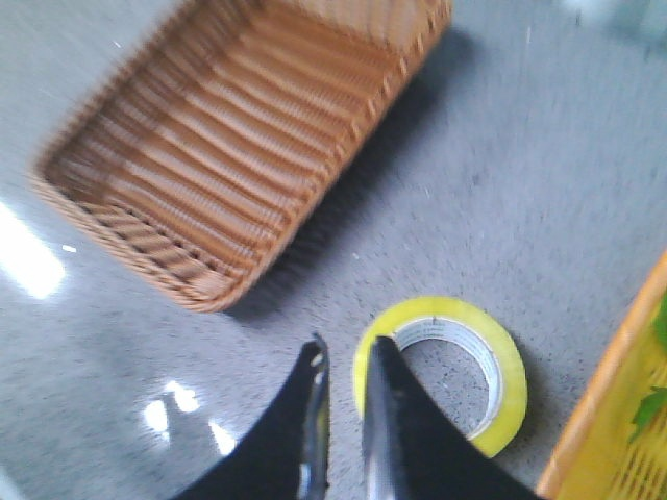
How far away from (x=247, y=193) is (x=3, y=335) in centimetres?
25.1

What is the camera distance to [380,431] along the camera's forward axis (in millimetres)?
83

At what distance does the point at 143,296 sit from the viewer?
1.468 feet

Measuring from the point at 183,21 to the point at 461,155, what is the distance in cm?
29.6

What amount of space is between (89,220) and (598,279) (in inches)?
15.69

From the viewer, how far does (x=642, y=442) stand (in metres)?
0.328

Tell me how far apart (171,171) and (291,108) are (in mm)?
130

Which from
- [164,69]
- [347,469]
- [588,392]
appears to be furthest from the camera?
[164,69]

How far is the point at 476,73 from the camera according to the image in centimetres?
49.6

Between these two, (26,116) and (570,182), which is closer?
(570,182)

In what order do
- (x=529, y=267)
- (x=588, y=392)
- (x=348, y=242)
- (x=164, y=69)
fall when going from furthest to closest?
(x=164, y=69)
(x=348, y=242)
(x=529, y=267)
(x=588, y=392)

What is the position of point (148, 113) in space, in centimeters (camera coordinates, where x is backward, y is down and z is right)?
(-49.9, -12.3, -18.4)

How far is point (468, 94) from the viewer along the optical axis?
48.6 cm

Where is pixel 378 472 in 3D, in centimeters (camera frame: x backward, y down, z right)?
(-8.9, 4.0, 0.7)

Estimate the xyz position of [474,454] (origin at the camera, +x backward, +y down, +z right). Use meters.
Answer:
(-0.070, 0.029, 0.019)

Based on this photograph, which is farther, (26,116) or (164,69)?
(26,116)

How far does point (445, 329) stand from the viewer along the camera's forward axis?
37.8 centimetres

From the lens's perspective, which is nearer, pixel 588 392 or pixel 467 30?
pixel 588 392

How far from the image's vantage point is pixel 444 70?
50.3 centimetres

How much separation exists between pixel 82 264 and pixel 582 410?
422 mm

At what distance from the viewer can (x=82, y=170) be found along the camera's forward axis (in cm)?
47.0

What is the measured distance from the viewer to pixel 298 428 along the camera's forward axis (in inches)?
3.11

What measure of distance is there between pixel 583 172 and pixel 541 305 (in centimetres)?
12.5
